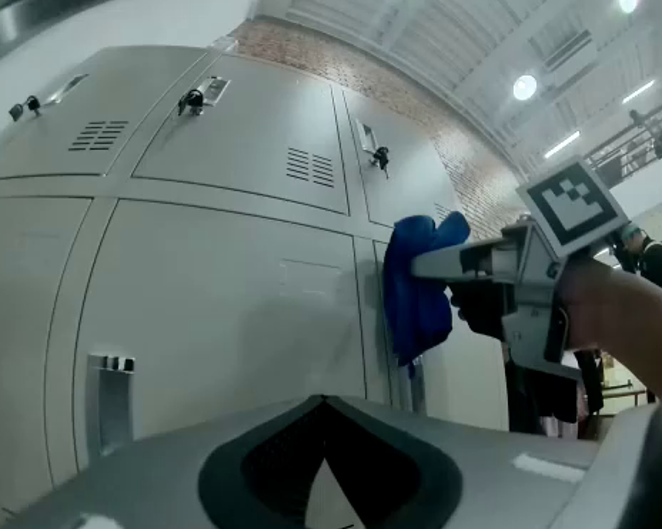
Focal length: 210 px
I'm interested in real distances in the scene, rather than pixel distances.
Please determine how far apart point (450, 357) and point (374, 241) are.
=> 19.0 centimeters
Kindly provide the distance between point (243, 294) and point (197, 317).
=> 4.4 centimeters
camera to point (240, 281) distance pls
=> 18.4 centimeters
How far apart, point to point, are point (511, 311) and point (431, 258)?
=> 8.5 centimeters
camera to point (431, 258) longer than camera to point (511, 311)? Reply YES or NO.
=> YES
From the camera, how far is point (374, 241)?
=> 28.0 centimeters
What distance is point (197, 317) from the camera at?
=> 15.5 centimeters
